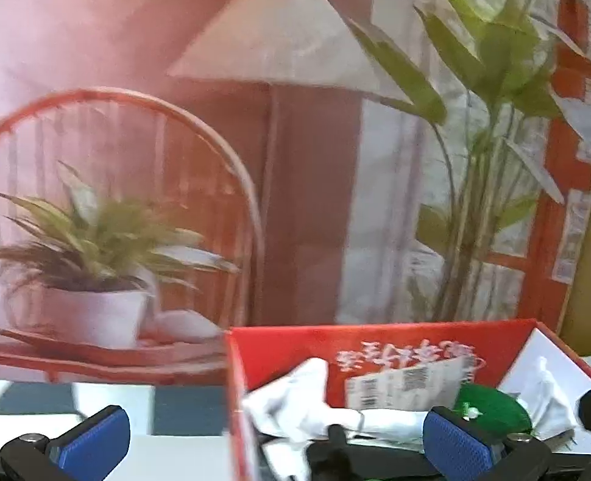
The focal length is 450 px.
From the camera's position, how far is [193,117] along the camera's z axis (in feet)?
1.593

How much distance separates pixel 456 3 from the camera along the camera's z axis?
0.480m

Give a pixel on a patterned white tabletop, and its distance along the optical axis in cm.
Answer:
[173,452], 35.9 cm

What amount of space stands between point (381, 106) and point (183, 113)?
0.735ft

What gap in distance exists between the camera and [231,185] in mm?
516

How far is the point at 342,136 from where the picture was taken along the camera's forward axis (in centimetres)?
51.7

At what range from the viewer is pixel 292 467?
9.76 inches

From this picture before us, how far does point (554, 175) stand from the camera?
56.3 centimetres

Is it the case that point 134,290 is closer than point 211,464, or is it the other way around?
point 211,464

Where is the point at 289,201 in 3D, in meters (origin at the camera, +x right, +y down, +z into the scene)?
(-0.007, -0.046, 0.533)

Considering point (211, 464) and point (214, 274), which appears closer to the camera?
point (211, 464)

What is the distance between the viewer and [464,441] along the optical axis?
105mm

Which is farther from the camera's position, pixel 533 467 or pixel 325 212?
pixel 325 212

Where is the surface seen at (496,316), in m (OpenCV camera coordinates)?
(0.295, 0.103, 0.614)

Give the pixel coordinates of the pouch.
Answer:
(493, 409)

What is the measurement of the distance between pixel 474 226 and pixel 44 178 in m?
0.540

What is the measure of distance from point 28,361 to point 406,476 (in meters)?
0.538

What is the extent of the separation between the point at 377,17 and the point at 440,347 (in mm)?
366

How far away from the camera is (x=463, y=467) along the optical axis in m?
0.102
